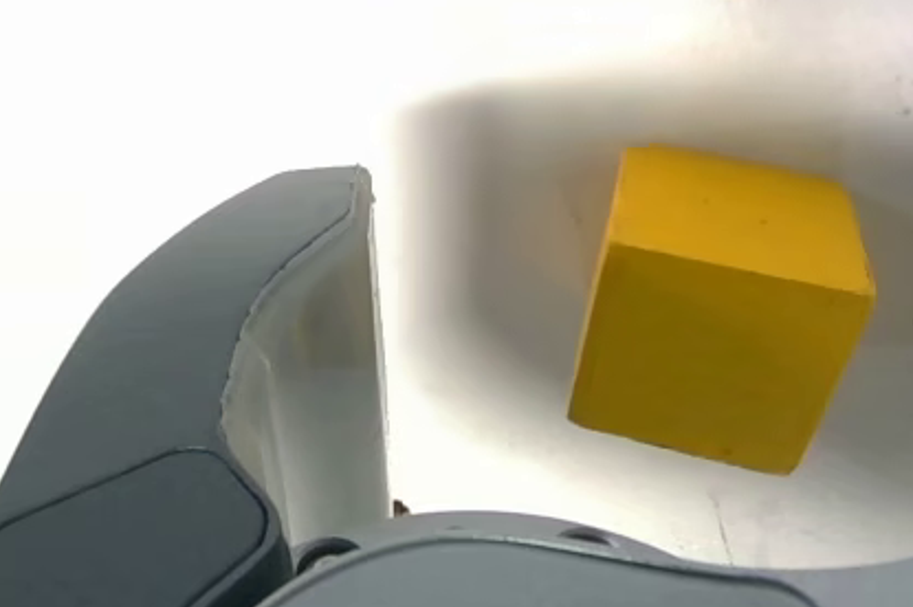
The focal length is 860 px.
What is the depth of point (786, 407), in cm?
14.1
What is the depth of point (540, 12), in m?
0.16
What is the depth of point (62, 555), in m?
0.07
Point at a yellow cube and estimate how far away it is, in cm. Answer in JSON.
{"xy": [735, 287], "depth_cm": 13.4}
